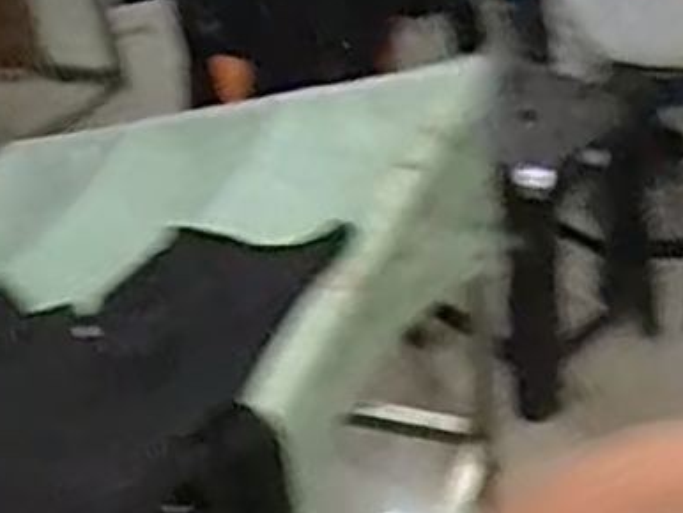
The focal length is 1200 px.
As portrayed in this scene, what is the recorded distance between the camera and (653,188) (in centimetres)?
216.1

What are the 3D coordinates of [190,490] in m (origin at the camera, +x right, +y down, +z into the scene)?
(-0.107, 0.166, 0.854)

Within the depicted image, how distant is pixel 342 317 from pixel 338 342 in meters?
0.02

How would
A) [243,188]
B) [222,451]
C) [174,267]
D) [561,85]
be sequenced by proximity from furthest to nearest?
[561,85] → [243,188] → [174,267] → [222,451]

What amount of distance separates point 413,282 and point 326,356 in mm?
218

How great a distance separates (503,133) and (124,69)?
3.588ft

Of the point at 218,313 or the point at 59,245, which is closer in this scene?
the point at 218,313

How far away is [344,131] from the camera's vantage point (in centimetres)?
131.5

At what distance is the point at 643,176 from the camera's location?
6.978ft

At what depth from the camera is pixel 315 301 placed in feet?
3.39

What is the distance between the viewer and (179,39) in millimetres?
2582

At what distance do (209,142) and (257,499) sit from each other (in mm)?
615

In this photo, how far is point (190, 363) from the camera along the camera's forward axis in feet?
3.10

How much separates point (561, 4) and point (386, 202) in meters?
1.31

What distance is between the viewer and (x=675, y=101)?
6.506 ft

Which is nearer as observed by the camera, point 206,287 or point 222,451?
point 222,451

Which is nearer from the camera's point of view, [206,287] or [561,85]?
[206,287]

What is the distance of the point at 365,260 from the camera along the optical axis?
1.09 m

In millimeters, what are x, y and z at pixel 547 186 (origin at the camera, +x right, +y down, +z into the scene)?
(297, -101, 1723)

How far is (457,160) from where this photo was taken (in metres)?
1.27

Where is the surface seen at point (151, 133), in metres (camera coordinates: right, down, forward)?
(-0.223, -0.143, 1.487)

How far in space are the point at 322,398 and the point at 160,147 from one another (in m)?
0.53

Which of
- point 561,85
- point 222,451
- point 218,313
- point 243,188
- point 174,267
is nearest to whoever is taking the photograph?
point 222,451
